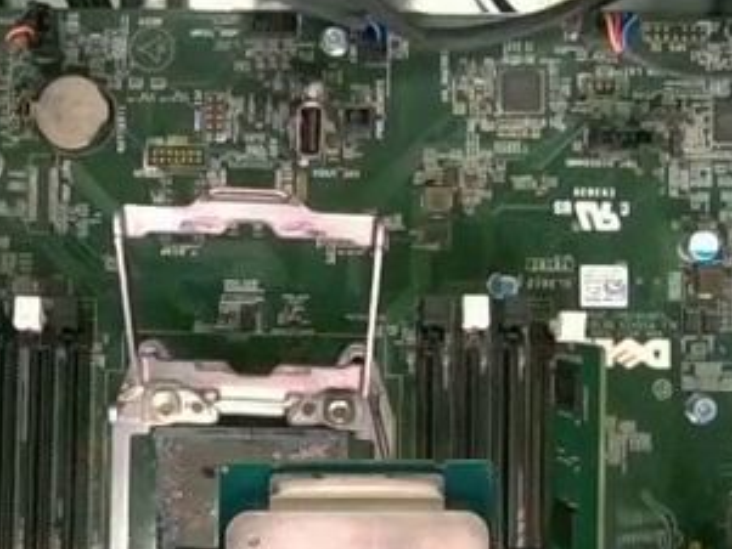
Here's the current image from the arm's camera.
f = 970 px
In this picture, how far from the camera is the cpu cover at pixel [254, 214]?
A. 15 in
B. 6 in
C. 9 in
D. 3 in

C

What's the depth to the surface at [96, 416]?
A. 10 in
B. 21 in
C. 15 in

A

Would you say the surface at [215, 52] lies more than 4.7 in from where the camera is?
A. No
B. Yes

B

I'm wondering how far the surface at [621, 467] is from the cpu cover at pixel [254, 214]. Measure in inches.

5 in

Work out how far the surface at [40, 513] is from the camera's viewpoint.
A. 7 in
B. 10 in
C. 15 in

B

